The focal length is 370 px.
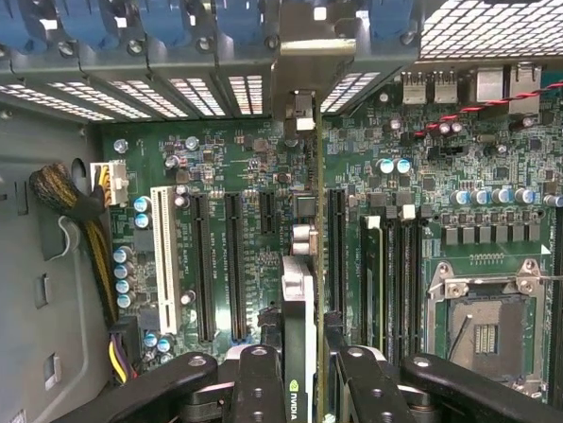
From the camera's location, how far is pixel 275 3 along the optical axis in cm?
10.6

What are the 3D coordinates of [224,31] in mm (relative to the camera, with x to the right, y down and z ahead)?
(-16, -49, 101)

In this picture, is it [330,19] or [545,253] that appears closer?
[330,19]

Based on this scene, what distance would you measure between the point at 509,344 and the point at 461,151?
0.130 meters

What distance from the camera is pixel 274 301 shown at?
0.229m

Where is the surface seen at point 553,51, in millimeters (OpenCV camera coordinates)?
(132, -78, 180)

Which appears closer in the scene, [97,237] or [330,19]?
[330,19]

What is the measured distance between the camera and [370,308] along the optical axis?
9.02 inches

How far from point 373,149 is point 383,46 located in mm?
115

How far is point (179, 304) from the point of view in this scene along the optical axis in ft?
0.727

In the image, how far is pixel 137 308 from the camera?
0.740ft

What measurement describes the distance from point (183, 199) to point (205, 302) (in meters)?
0.065

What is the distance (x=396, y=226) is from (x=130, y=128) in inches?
6.58

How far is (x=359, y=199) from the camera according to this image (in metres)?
0.226

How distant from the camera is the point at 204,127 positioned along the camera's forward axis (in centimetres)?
21.8

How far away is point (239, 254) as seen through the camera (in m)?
0.224

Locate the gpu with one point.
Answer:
[299,293]

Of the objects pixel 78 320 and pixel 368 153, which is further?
pixel 368 153
